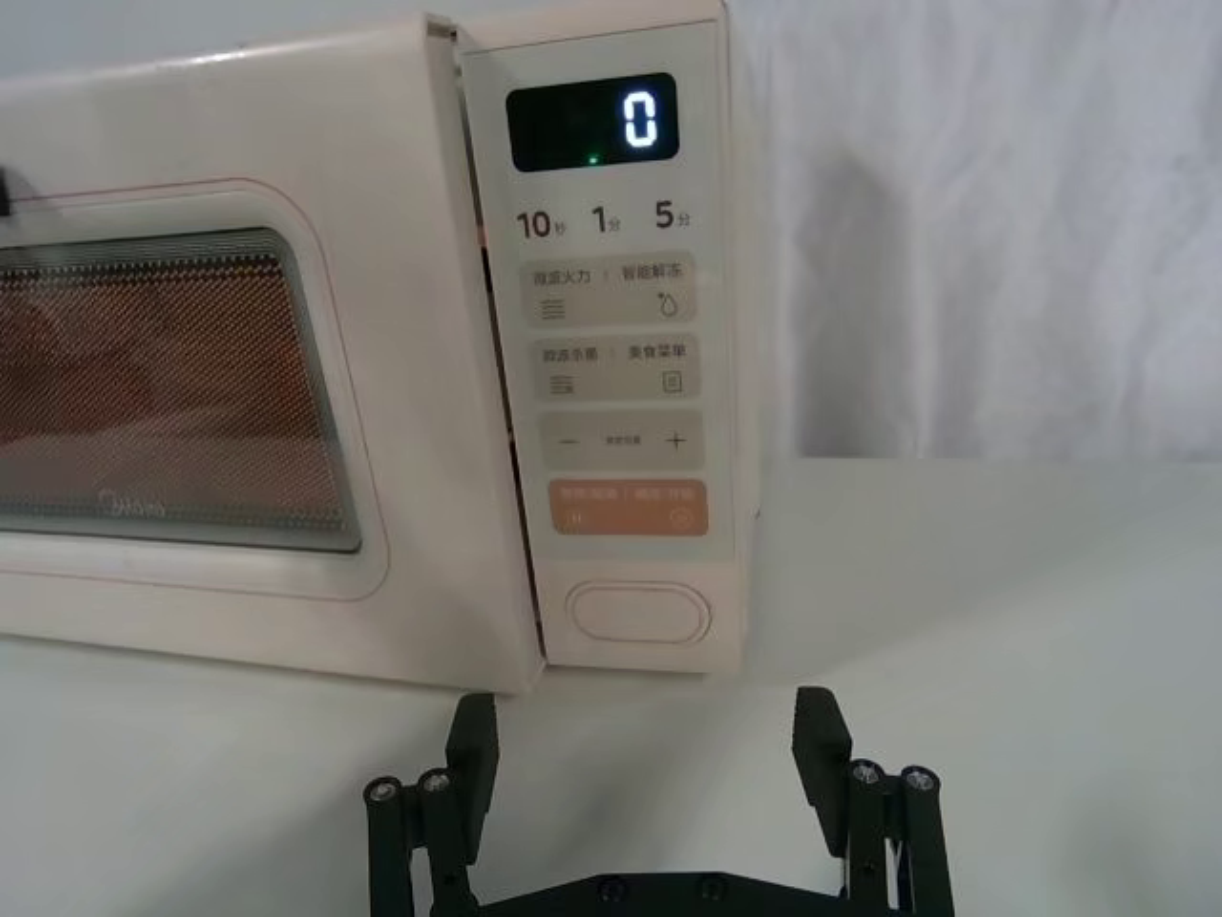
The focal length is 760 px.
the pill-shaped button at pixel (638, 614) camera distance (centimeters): 29.5
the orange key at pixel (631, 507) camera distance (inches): 10.9
